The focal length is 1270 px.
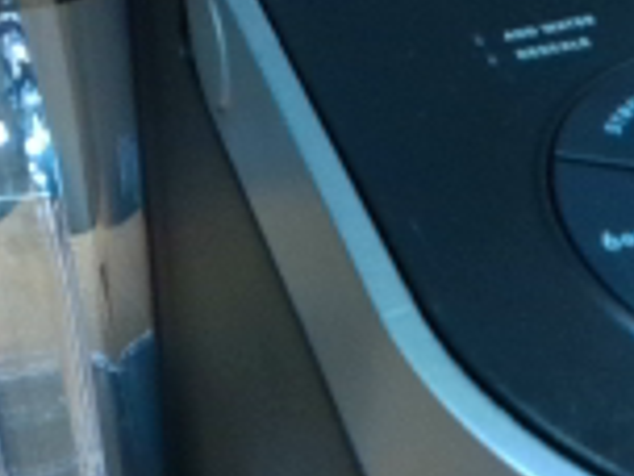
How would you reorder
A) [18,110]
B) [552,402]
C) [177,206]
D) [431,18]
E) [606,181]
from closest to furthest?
[552,402] → [606,181] → [431,18] → [18,110] → [177,206]

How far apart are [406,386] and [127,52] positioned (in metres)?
0.138

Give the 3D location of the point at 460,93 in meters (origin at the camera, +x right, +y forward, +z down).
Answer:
(0.020, 0.184, -0.020)

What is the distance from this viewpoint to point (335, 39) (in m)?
0.192

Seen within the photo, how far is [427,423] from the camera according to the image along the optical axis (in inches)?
5.93

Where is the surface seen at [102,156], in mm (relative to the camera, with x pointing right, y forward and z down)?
(-48, 282, -18)

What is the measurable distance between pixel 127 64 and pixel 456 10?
0.313 ft

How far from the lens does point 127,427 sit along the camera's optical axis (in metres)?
0.355

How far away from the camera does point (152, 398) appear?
35.3 centimetres

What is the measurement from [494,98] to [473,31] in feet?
0.053

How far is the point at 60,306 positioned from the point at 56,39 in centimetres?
5.2

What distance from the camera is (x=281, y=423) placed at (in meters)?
0.225

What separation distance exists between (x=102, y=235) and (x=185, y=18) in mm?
78

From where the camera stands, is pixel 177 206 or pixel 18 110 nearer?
pixel 18 110

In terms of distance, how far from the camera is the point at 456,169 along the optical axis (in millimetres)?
172

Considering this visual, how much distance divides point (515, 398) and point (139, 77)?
0.510 feet

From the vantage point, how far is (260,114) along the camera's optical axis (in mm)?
195

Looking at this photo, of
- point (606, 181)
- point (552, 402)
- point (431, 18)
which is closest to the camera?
point (552, 402)

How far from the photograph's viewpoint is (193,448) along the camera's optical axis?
34.5cm

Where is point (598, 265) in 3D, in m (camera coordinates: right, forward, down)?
(0.035, 0.159, 0.003)

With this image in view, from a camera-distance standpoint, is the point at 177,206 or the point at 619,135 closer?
the point at 619,135

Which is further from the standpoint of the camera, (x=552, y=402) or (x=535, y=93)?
(x=535, y=93)

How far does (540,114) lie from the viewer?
0.592ft
